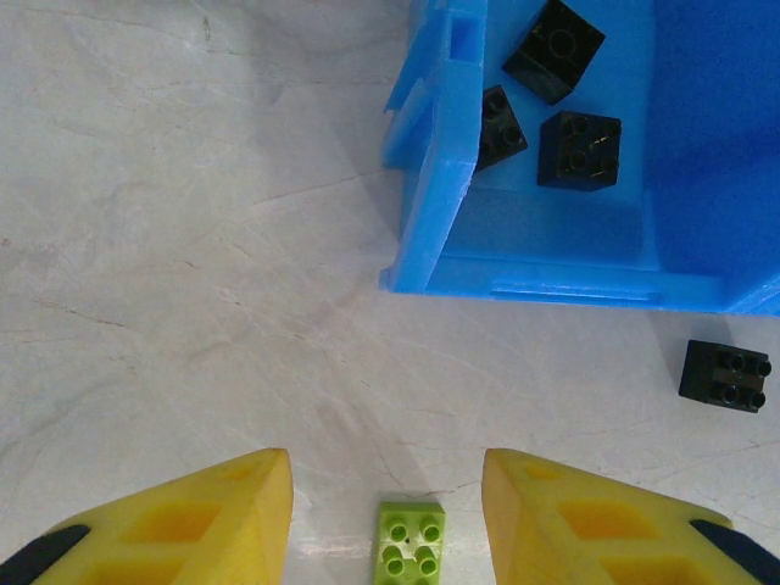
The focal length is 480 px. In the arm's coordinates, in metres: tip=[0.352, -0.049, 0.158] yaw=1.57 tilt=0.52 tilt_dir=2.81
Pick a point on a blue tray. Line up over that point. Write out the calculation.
Blue tray: at (680, 237)
Spot straight below the gripper: (332, 377)
Gap right in the image ~ 0.160 m
Gap up in the image ~ 0.065 m
Image right, in the arm's axes = (cos(yaw), sin(yaw)) = (cos(1.57), sin(1.57)) = (0.001, 1.000)
Image up, in the arm's axes = (-sin(yaw), cos(yaw)) = (-1.000, 0.001)
Move = gap right * image right + gap up * image up = 0.160 * (0.001, 1.000) + 0.065 * (-1.000, 0.001) = (-0.065, 0.160) m
Target = tip + move = (0.352, -0.049) + (-0.065, 0.160) = (0.287, 0.111) m
Length of the move = sqrt((-0.065)**2 + 0.160**2) = 0.173 m
Lined up before the move (within 0.02 m)? 0.173 >= 0.02, so no
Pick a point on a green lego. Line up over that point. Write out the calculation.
Green lego: at (410, 530)
Spot straight below the gripper: (332, 377)
Gap right in the image ~ 0.036 m
Gap up in the image ~ -0.073 m
Image right, in the arm's axes = (cos(yaw), sin(yaw)) = (cos(1.57), sin(1.57)) = (0.001, 1.000)
Image up, in the arm's axes = (-sin(yaw), cos(yaw)) = (-1.000, 0.001)
Move = gap right * image right + gap up * image up = 0.036 * (0.001, 1.000) + (-0.073) * (-1.000, 0.001) = (0.073, 0.036) m
Target = tip + move = (0.352, -0.049) + (0.073, 0.036) = (0.425, -0.013) m
Length of the move = sqrt(0.073**2 + 0.036**2) = 0.081 m
Lined up before the move (within 0.02 m)? 0.081 >= 0.02, so no
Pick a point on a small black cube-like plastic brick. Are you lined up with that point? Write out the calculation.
Small black cube-like plastic brick: at (556, 51)
Spot straight below the gripper: (332, 377)
Gap right in the image ~ 0.102 m
Gap up in the image ~ 0.151 m
Image right, in the arm's axes = (cos(yaw), sin(yaw)) = (cos(1.57), sin(1.57)) = (0.001, 1.000)
Image up, in the arm's axes = (-sin(yaw), cos(yaw)) = (-1.000, 0.001)
Move = gap right * image right + gap up * image up = 0.102 * (0.001, 1.000) + 0.151 * (-1.000, 0.001) = (-0.151, 0.102) m
Target = tip + move = (0.352, -0.049) + (-0.151, 0.102) = (0.201, 0.053) m
Length of the move = sqrt((-0.151)**2 + 0.102**2) = 0.182 m
Lined up (within 0.02 m)? 0.182 >= 0.02, so no
